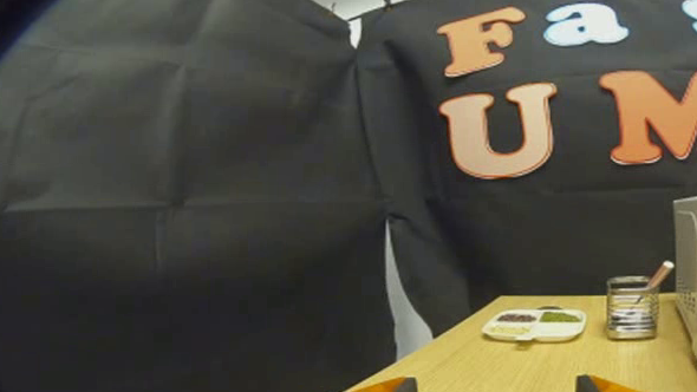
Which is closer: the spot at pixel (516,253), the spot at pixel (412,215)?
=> the spot at pixel (516,253)
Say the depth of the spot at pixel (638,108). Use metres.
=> 0.685 m
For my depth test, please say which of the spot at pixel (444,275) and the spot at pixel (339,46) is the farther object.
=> the spot at pixel (339,46)
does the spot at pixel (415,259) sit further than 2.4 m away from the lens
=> no
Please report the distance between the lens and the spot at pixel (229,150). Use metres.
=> 0.876 m
